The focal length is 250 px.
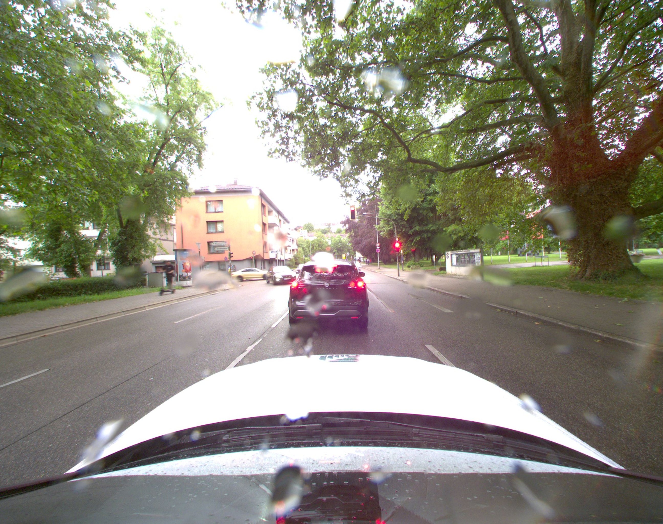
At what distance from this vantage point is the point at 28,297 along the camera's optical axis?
1167cm

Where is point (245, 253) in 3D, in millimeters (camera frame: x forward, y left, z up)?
(33864, 12397, 933)

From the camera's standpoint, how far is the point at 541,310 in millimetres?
6472

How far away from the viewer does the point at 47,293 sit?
40.8ft

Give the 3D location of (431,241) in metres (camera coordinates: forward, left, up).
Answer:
(32.93, -12.59, 2.45)

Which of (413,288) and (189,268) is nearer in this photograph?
(413,288)

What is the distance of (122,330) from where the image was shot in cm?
675

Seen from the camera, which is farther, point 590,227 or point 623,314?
point 590,227

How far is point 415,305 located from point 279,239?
3771cm

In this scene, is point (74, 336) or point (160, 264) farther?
point (160, 264)

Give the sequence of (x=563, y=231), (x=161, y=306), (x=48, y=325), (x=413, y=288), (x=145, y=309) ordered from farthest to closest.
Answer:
(x=413, y=288) → (x=161, y=306) → (x=145, y=309) → (x=563, y=231) → (x=48, y=325)

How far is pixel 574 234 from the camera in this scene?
972 cm

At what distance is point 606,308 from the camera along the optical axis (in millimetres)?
6117

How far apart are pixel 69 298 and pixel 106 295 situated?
2.10 meters

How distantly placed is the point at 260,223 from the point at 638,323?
3479cm

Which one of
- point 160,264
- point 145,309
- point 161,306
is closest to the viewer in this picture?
point 145,309

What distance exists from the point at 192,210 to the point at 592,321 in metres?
38.6

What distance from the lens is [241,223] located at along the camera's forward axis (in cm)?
3386

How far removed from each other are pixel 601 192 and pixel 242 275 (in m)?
26.5

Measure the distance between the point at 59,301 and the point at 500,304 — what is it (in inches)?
675

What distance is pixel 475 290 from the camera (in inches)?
424

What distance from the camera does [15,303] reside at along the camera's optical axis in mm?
11236

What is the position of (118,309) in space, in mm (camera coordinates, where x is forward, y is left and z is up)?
(9532, 8362, -1860)
